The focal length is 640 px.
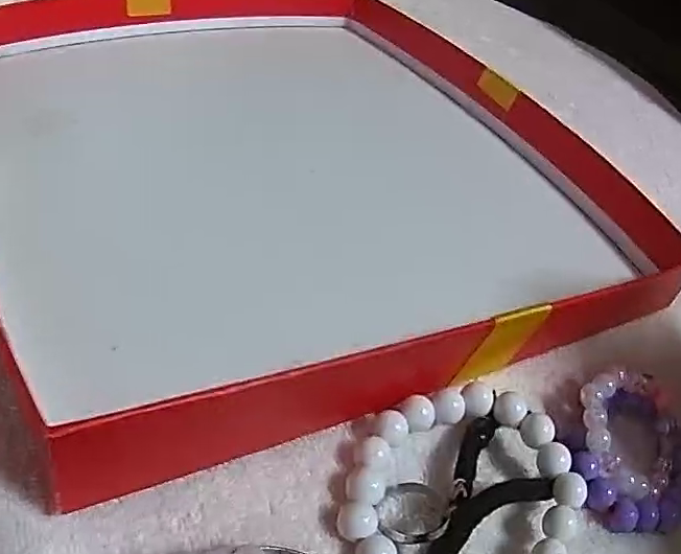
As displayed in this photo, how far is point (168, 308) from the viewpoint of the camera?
0.17 metres

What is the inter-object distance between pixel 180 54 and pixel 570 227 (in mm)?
203

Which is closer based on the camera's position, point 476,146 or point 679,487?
point 679,487

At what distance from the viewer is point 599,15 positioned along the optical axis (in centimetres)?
95.5

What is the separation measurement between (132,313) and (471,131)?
21.6cm

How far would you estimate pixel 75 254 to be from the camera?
0.600 feet

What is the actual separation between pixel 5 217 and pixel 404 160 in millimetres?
162

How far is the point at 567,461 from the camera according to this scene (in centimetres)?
16.4

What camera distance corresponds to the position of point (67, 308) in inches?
6.52

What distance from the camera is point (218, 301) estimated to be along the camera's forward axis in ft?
0.60

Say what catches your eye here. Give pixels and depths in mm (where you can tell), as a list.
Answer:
- black looped tie (478,500)
- purple bracelet (640,458)
- red box (269,426): 144 mm

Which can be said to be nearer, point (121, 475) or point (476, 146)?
point (121, 475)

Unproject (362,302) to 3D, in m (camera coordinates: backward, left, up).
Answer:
(-0.198, -0.007, -0.008)

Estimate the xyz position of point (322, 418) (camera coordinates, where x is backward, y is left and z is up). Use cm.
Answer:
(-15.4, 0.4, -3.4)

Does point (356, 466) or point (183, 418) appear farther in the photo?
point (356, 466)

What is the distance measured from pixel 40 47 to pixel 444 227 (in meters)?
0.22

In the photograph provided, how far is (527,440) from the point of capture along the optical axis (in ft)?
0.56

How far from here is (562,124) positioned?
0.967 feet
